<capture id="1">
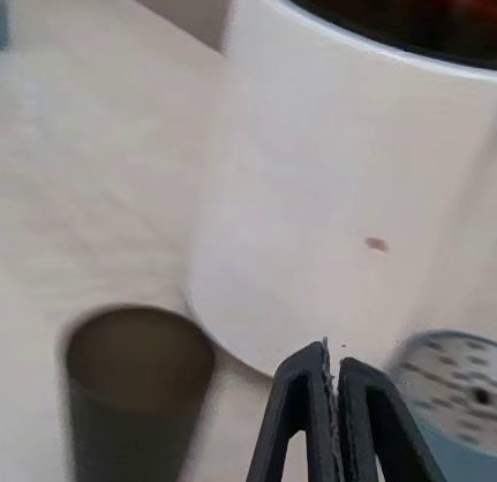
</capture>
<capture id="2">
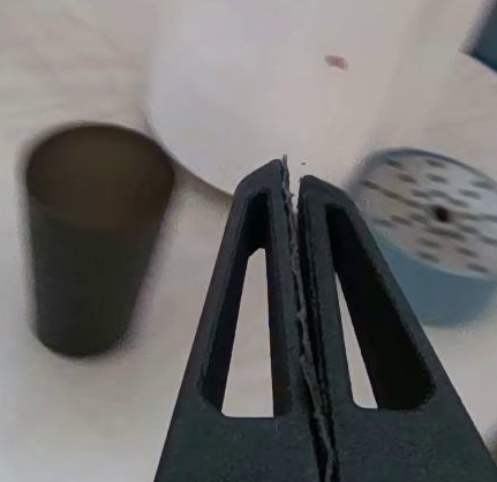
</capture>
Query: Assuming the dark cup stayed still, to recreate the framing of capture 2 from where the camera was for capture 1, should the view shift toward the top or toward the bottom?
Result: toward the bottom
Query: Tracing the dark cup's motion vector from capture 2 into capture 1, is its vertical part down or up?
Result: down
